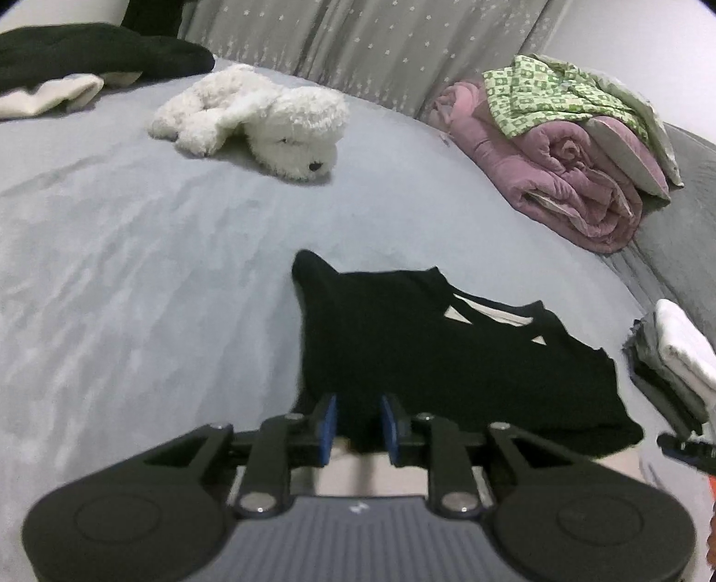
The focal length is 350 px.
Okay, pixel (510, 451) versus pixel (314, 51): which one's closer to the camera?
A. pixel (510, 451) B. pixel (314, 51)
A
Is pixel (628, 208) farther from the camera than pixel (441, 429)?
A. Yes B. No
A
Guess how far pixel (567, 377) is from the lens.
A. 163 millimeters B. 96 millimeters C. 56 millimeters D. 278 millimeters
D
